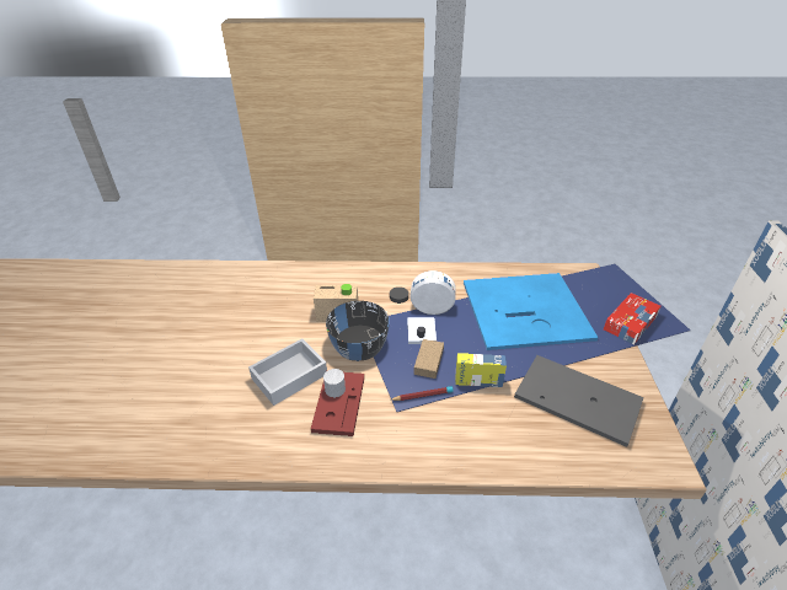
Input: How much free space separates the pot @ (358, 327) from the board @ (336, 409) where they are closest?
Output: approx. 2.9 centimeters
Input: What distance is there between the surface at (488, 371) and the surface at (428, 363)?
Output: approx. 10.3 centimeters
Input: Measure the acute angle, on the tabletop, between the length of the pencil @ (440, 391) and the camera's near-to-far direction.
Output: approx. 79 degrees
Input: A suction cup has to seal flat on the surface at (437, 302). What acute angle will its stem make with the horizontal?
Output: approx. 0 degrees
